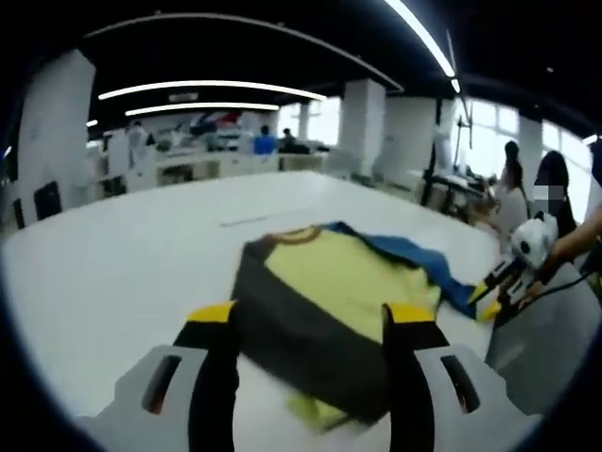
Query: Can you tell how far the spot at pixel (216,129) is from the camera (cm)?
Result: around 520.4 centimetres
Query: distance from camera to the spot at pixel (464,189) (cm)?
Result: around 65.6 centimetres
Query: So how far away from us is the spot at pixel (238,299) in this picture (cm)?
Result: around 24.7 centimetres
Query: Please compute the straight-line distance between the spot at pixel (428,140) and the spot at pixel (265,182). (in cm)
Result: around 442.0 centimetres
